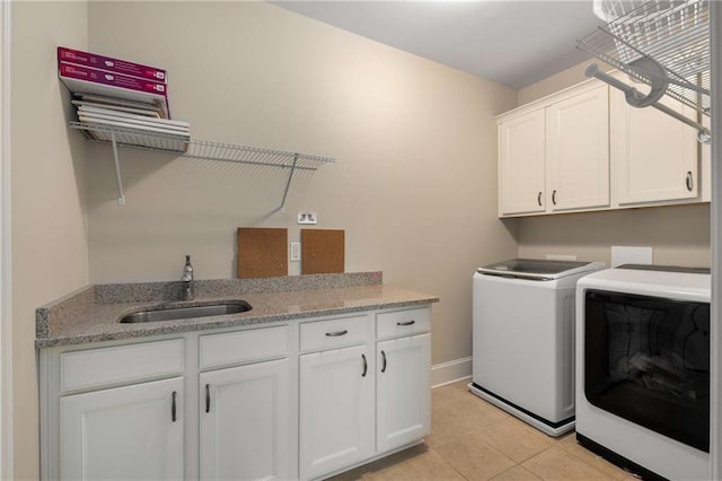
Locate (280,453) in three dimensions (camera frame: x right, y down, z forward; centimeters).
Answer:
(-36, 94, 145)

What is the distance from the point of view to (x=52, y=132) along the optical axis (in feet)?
4.05

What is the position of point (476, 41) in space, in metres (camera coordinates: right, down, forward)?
(0.83, -1.43, 2.34)

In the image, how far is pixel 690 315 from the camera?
145cm

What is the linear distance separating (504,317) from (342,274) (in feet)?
3.82

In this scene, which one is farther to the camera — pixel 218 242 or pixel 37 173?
pixel 218 242

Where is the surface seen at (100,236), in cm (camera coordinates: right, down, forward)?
(-131, -2, 165)

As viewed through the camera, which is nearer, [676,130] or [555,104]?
[676,130]

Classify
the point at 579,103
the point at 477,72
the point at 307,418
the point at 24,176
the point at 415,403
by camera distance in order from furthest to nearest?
the point at 477,72
the point at 579,103
the point at 415,403
the point at 307,418
the point at 24,176

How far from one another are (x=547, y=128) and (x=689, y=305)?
1561 mm

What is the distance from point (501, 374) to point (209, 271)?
6.74 ft

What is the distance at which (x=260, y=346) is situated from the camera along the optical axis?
1422mm

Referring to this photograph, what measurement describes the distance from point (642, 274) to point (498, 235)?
1217 mm

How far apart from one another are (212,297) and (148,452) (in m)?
0.75

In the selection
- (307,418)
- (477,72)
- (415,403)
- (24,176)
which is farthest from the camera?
(477,72)

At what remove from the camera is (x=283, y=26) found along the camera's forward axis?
6.75 ft

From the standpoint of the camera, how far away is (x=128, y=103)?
144cm

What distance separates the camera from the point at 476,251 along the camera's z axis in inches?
112

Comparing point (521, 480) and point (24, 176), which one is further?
point (521, 480)

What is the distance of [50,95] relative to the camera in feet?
4.00

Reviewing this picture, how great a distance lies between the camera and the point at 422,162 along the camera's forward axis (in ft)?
8.50

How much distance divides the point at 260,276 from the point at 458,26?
6.83 feet

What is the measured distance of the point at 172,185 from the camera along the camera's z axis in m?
1.79
